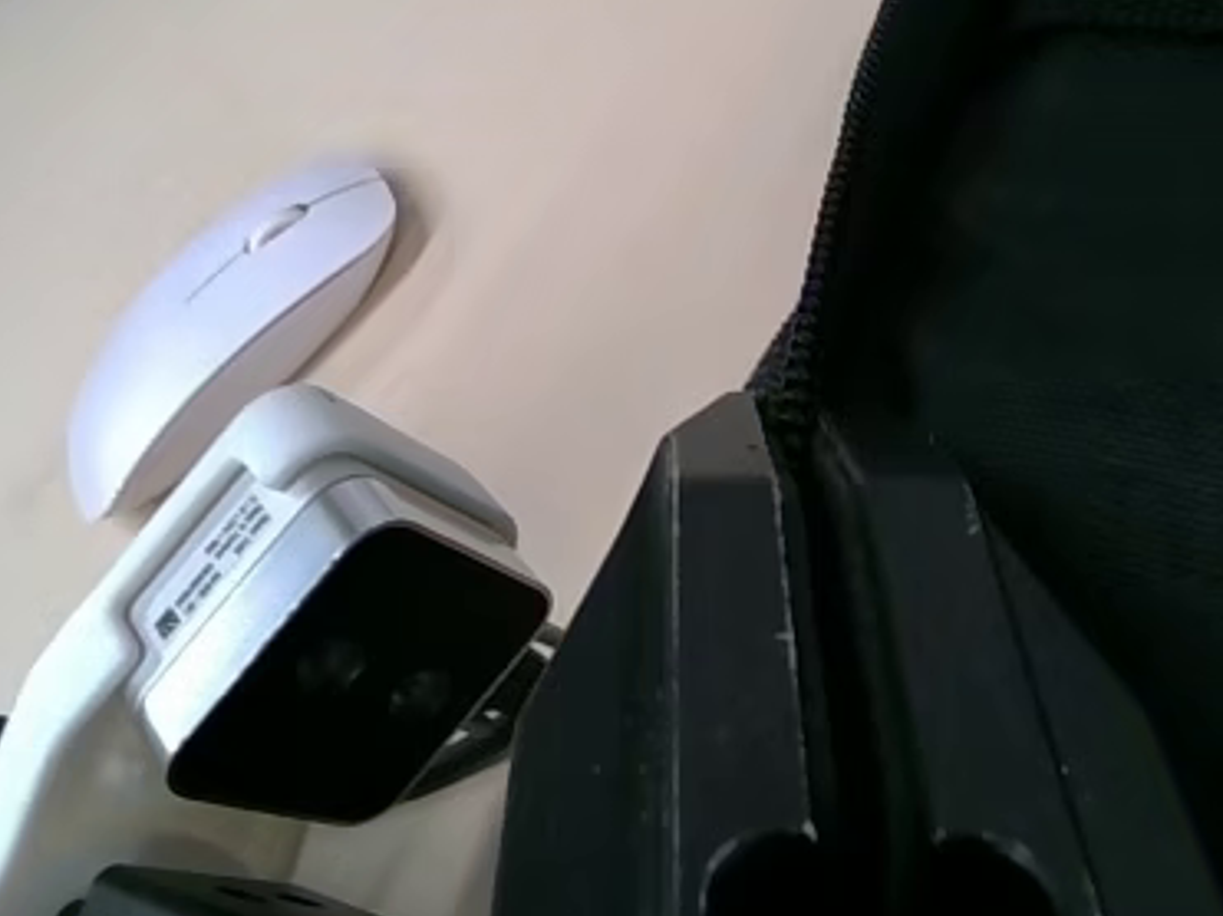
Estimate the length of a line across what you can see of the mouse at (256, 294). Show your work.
Real size ≈ 10.6 cm
Edges: (69, 482), (379, 172)
Size in pixels = √((379 − 69)² + (482 − 172)²) = 438 px
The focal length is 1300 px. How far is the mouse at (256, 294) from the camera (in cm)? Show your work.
Depth = focal length × real size / size in pixels = 1300 × 10.6 / 438 = 31.5 cm
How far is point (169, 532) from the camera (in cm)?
15.0
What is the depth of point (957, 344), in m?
0.111
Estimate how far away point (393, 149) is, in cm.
32.7
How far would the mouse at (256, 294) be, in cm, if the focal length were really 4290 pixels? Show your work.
Depth = focal length × real size / size in pixels = 4290 × 10.6 / 438 = 103.8 cm
